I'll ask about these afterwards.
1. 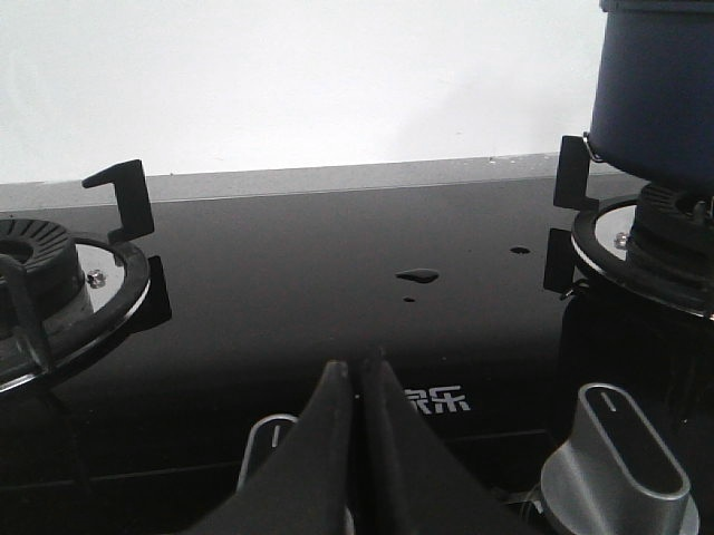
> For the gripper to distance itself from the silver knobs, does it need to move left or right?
Left.
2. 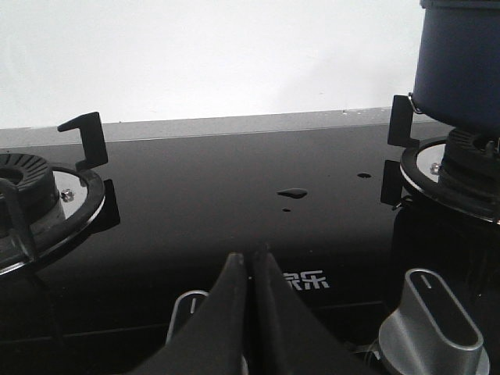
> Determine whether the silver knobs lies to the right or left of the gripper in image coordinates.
Right.
